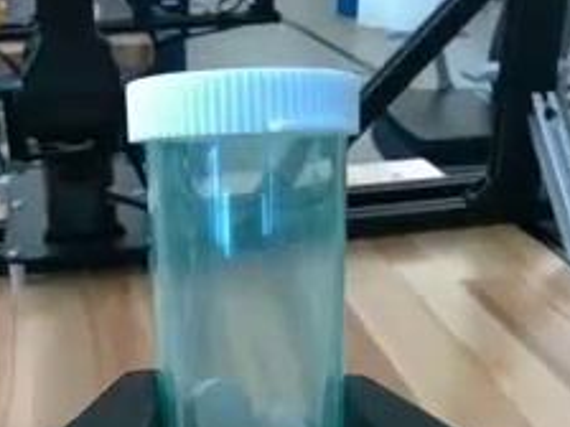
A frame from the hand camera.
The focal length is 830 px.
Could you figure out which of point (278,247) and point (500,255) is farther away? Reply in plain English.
Point (500,255), by depth.

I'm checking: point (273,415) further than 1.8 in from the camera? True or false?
true

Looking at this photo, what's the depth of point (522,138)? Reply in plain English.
Around 28.0 in.

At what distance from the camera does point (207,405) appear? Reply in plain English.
I'd estimate 3.7 in.

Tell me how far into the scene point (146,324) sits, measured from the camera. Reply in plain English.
I'd say 22.3 in.

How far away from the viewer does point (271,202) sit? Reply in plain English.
Close to 3.6 in.

